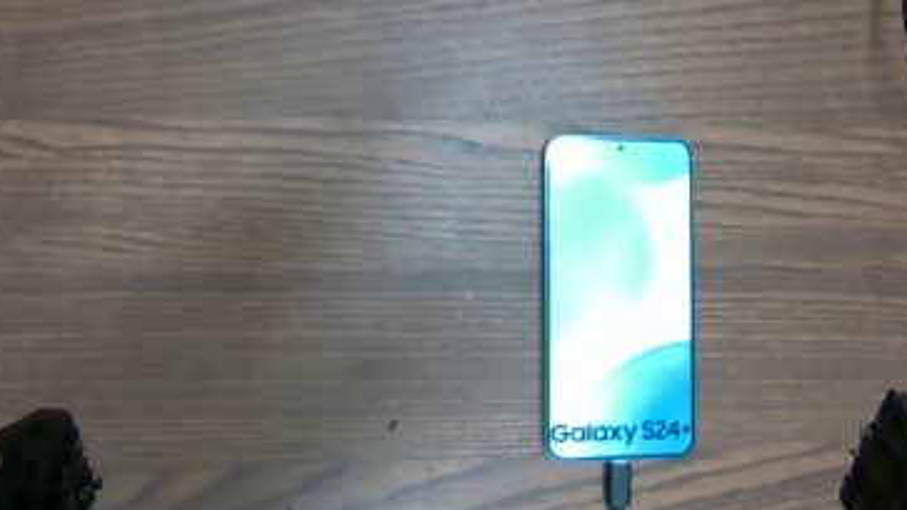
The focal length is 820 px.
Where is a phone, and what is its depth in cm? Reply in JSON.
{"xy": [618, 178], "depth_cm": 40.1}
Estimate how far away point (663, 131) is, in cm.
41.4
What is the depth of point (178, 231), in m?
0.379
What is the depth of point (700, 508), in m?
0.408
